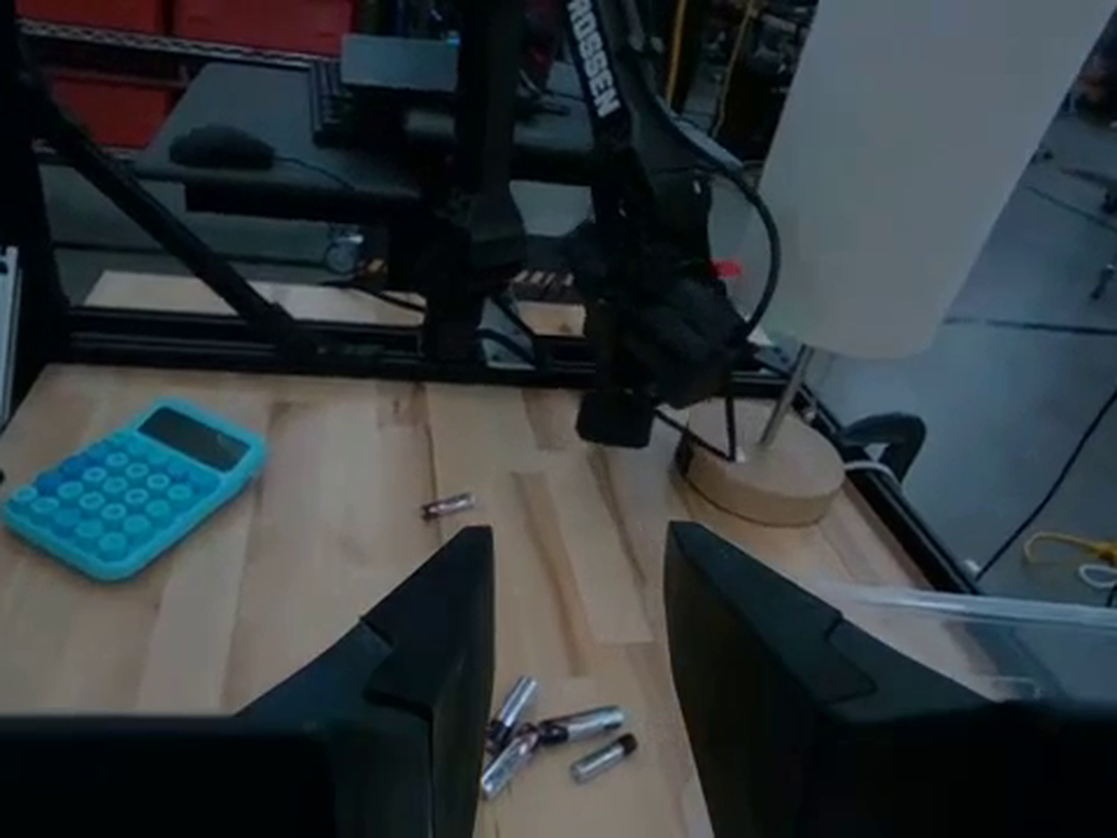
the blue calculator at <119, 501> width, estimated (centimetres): 15.5
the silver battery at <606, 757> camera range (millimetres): 427
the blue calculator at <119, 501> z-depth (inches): 19.9
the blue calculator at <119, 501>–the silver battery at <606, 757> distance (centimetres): 35.2
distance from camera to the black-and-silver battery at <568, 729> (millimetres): 435
